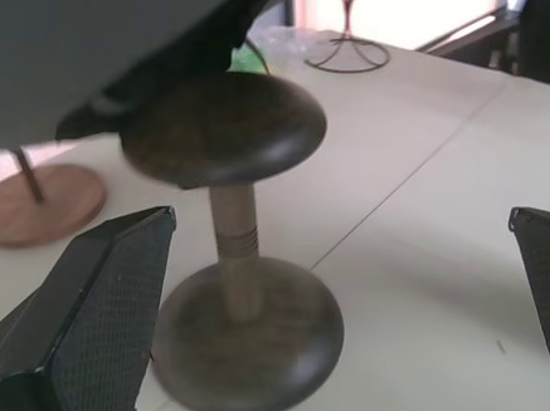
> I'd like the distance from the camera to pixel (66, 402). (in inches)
2.5
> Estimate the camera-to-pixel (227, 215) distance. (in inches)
13.6
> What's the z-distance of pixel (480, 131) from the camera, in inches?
24.9
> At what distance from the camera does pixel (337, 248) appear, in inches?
18.7
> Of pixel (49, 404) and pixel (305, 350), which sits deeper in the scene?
pixel (305, 350)
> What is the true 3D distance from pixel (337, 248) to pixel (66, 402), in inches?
16.6
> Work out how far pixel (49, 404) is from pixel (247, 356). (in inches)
13.4
